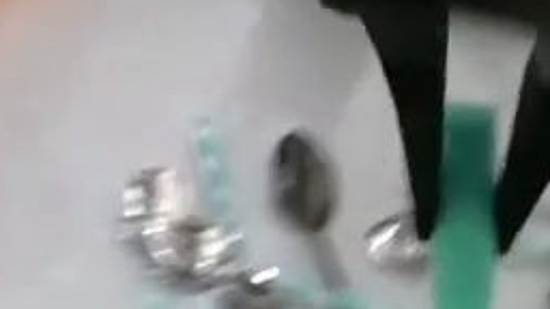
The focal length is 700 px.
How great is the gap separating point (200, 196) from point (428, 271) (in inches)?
6.39

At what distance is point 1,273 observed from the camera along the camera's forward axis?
43.1 cm

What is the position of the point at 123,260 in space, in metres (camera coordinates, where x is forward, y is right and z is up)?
(0.443, -0.094, -0.067)

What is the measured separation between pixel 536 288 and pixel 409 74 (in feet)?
1.103

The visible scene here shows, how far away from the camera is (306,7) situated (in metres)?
0.642

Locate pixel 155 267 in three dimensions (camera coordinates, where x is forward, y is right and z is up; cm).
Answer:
(43.6, -7.3, -7.1)

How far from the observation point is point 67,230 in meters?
0.456

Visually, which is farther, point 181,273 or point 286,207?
point 286,207

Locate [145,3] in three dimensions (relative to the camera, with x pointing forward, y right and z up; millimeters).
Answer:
(621, -107, 124)

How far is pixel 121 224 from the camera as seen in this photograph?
1.515ft

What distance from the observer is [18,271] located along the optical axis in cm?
43.3

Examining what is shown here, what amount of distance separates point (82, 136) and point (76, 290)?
0.128m

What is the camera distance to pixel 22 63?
55.7cm

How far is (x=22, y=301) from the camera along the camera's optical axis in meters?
0.418

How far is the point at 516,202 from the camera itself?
183mm

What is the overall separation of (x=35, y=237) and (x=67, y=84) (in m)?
0.141

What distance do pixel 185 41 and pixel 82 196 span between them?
175mm

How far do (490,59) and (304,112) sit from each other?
190 millimetres

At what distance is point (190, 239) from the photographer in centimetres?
44.1
